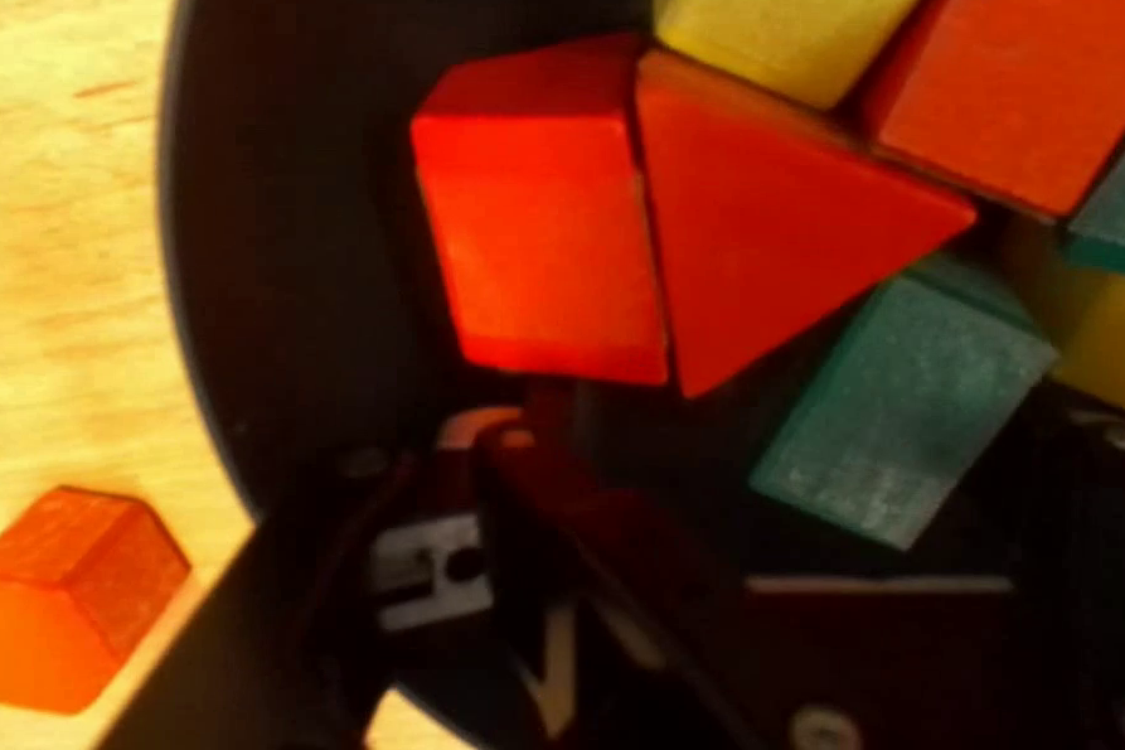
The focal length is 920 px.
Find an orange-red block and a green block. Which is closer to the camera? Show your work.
Orange-red block: pixel (1065, 32), depth ≈ 10.1 cm
Green block: pixel (901, 410), depth ≈ 12.8 cm
Comparison: 10.1 < 12.8
Closer to the camera: orange-red block
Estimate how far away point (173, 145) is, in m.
0.090
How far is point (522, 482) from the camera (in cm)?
11.0
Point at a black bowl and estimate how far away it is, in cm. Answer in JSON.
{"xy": [297, 96], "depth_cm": 10.5}
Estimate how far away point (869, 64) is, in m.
0.108
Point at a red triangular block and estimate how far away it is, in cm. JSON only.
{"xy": [774, 221], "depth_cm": 11.0}
